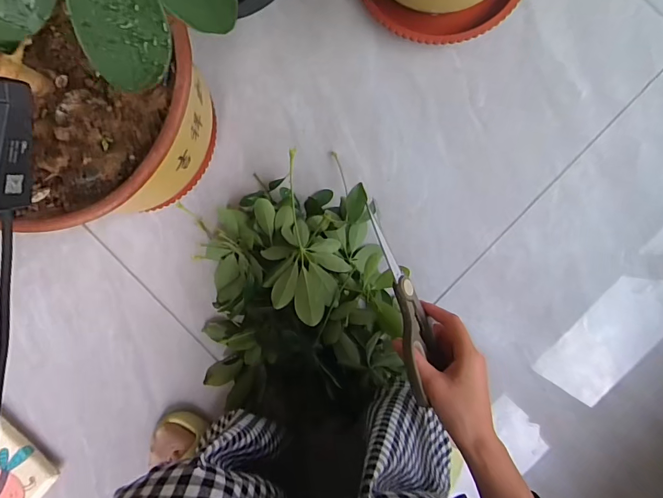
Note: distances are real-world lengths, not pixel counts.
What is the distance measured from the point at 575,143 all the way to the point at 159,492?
664mm

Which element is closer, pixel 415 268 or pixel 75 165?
pixel 75 165

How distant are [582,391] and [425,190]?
379 millimetres

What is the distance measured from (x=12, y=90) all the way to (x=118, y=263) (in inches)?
18.37

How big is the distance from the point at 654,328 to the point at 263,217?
59.0cm

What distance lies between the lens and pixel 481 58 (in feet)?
2.06

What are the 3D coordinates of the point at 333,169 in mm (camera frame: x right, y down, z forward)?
(3, -120, 624)

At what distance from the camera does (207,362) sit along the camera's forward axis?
62.9cm

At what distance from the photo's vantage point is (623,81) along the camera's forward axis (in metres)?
0.60

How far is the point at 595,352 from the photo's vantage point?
2.006ft

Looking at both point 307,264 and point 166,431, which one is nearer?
point 307,264

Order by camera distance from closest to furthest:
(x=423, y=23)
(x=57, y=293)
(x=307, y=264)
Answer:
(x=307, y=264), (x=423, y=23), (x=57, y=293)

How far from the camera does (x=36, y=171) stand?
16.78 inches

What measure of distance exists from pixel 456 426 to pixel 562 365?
30.9 cm

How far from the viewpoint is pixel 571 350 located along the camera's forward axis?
2.007 feet

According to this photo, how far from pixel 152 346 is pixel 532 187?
0.62m

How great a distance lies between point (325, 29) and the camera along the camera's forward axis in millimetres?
635

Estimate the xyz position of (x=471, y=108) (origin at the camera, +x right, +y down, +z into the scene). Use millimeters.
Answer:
(212, -212, 627)

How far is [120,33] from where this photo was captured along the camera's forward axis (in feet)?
0.66

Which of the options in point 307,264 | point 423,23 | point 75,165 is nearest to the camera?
point 75,165

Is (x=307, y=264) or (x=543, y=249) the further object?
(x=543, y=249)

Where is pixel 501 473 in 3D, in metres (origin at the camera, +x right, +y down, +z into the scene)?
(0.158, 0.208, 0.385)

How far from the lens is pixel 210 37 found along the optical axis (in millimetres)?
623
